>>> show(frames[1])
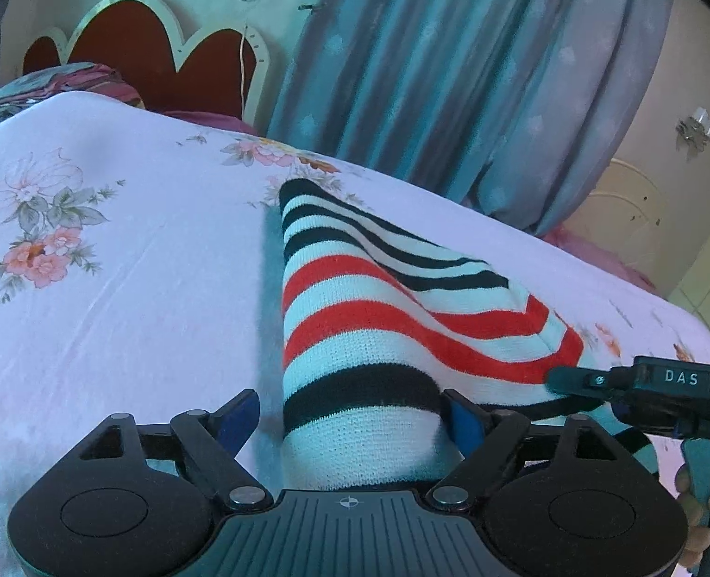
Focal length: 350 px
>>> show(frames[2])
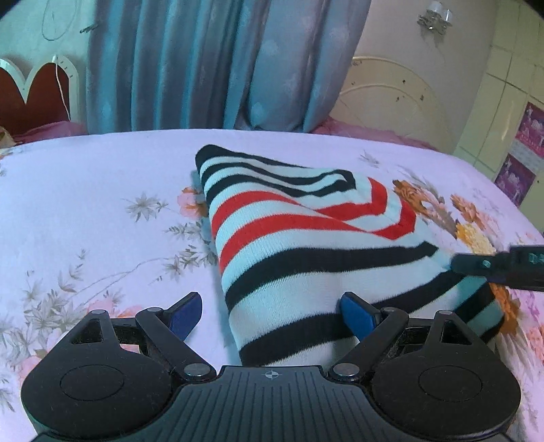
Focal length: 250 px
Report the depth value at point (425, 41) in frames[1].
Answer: Roughly 107 cm
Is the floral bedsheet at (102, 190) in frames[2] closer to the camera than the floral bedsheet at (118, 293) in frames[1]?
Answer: Nope
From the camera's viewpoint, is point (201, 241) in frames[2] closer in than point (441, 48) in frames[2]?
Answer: Yep
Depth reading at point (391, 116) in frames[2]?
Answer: Roughly 166 cm
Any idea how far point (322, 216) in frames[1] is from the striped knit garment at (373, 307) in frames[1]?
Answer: Roughly 9 cm
